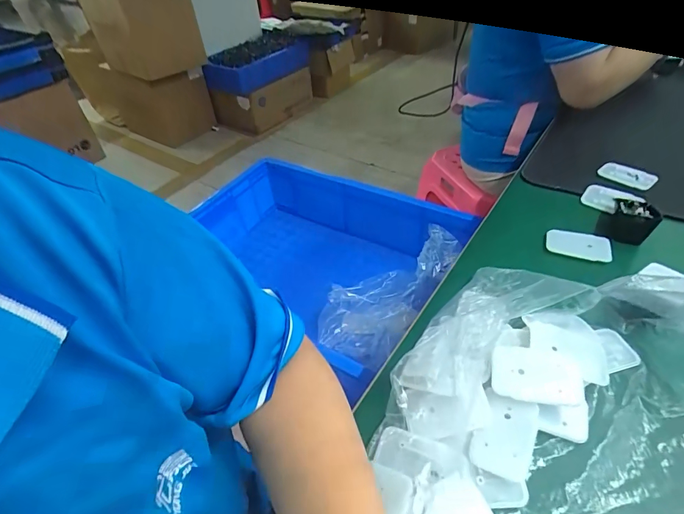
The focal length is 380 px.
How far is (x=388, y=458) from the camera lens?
30.4 centimetres

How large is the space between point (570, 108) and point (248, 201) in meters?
0.695

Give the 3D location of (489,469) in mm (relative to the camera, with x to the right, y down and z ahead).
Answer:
(112, 162, 290)

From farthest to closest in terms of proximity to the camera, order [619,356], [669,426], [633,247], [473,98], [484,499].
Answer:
[473,98] → [633,247] → [619,356] → [669,426] → [484,499]

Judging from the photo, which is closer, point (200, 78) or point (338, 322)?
point (338, 322)

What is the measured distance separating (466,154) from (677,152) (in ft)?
1.351

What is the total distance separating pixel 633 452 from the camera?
11.65 inches

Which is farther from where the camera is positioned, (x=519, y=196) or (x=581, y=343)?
(x=519, y=196)

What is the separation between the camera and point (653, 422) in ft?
1.022

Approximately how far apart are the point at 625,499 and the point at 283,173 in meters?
0.789

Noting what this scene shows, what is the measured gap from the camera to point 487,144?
2.706ft

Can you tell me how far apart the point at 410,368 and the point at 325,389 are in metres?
0.112

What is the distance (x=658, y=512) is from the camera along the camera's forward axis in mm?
263

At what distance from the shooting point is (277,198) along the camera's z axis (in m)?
0.912

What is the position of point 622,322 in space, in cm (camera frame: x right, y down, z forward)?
(27.9, 6.5, 37.8)

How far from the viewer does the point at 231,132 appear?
7.483 ft

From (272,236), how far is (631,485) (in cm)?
81.7

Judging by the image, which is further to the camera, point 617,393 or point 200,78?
point 200,78

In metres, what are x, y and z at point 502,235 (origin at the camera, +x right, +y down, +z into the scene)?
(0.205, -0.028, 0.484)

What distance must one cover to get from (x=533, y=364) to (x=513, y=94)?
64.2cm

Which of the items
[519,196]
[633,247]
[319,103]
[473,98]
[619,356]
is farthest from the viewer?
[319,103]

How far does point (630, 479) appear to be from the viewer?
0.282 m

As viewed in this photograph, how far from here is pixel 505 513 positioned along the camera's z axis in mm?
273
